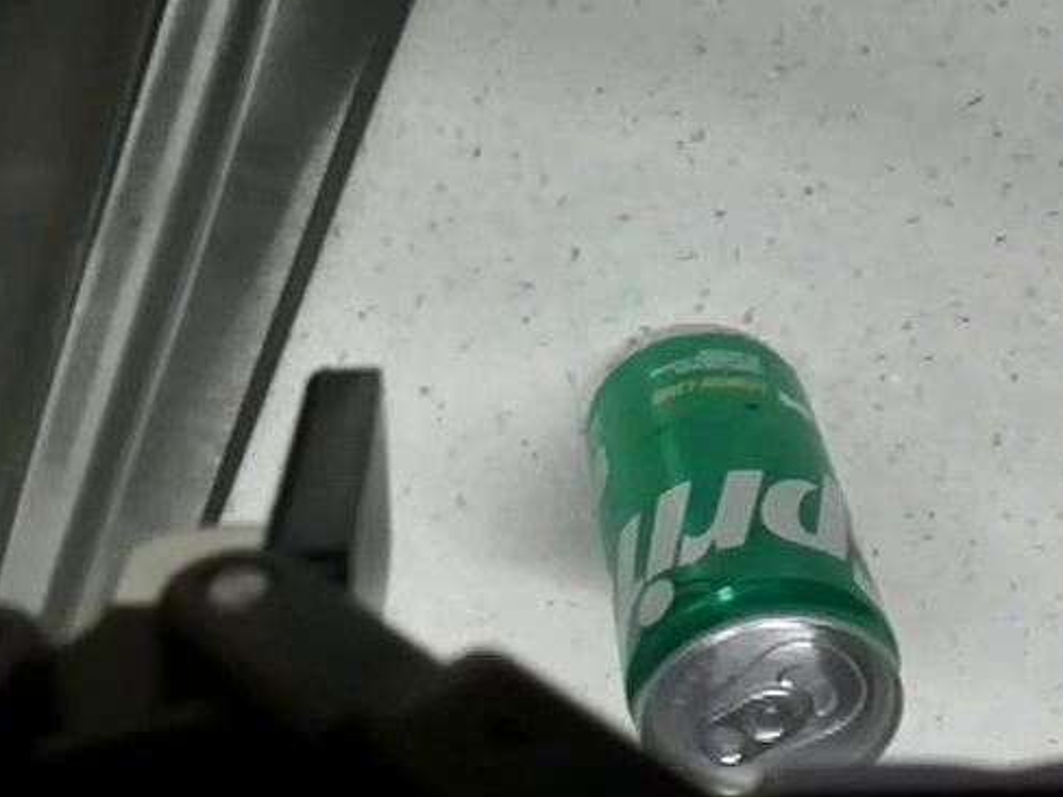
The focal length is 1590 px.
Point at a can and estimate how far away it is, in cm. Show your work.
Position in the image: (756, 645)
Edge pixels: (612, 581), (851, 524)
Size in the image = √((851 − 612)² + (581 − 524)²) = 246 px
Physical size ≈ 5.2 cm
Distance = focal length × physical size / size in the image = 1590 × 5.2 / 246 = 33.6 cm
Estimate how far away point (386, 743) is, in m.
0.091
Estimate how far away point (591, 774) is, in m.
0.086
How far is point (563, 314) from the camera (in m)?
0.393
